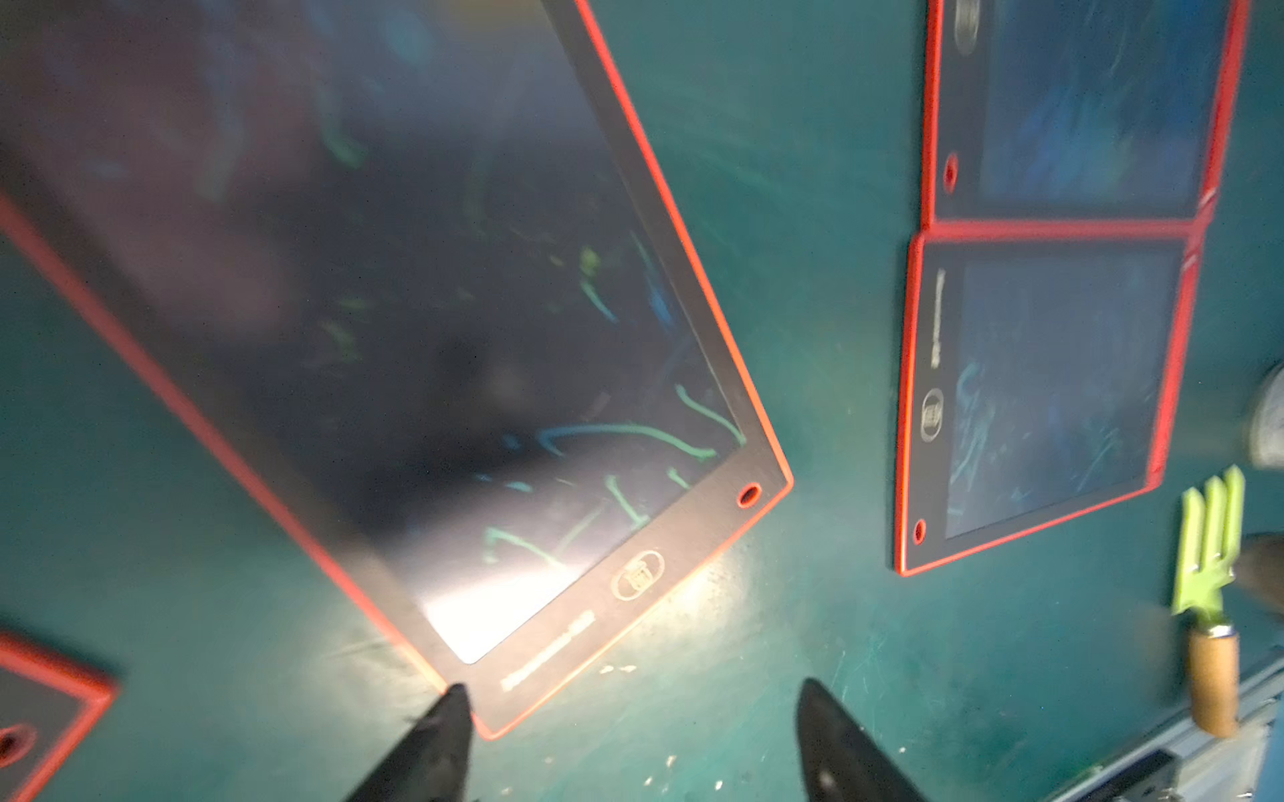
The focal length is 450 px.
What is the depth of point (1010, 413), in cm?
22.4
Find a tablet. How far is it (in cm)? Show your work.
Location: (350, 210)
Edges: (206, 445), (614, 68)
Size in the image = sqrt((614 - 206)^2 + (445 - 68)^2) = 556 px
Real size: about 14.8 cm
Depth = focal length * real size / size in the image = 450 * 14.8 / 556 = 12.0 cm
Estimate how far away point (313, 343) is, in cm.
11.9
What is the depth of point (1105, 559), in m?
0.28
